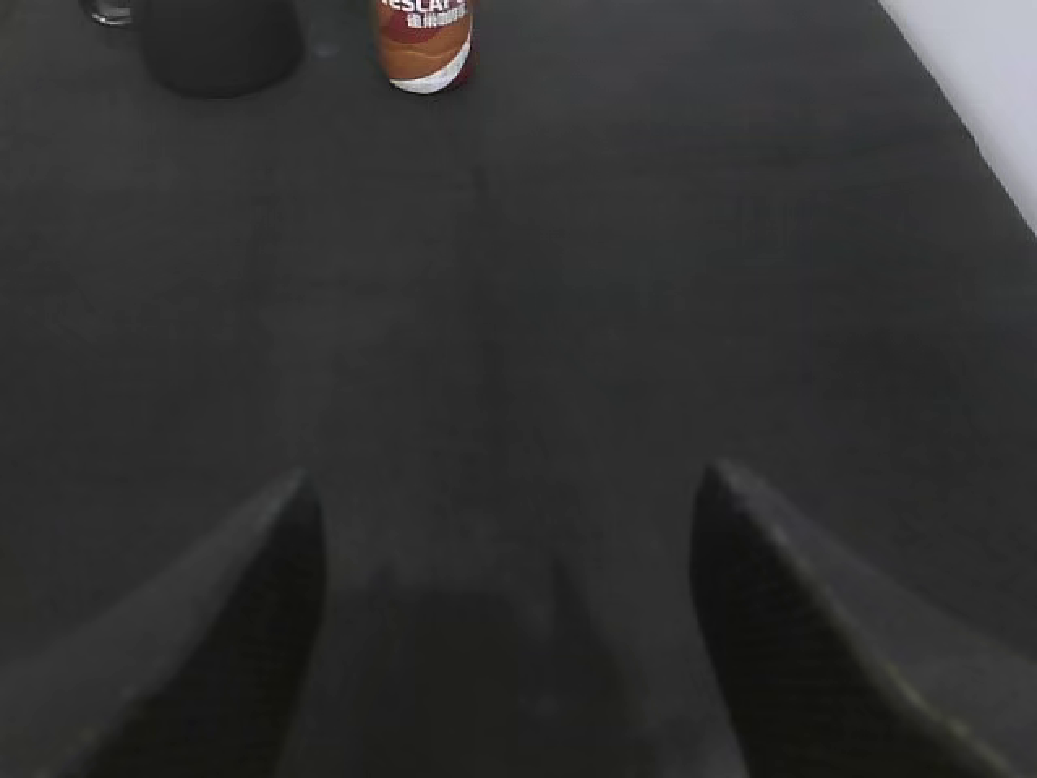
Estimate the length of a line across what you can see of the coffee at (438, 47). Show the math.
Real size: about 4.0 cm
Edge pixels: (379, 47), (470, 47)
Apparent size = 470 - 379 = 91 px
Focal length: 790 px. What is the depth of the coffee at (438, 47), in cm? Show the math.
Distance = focal length * real size / apparent size = 790 * 4.0 / 91 = 34.7 cm
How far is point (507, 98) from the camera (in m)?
0.37
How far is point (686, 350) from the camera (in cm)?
28.7
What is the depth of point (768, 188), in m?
0.34
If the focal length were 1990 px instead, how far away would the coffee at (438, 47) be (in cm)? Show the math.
Distance = focal length * real size / apparent size = 1990 * 4.0 / 91 = 87.5 cm
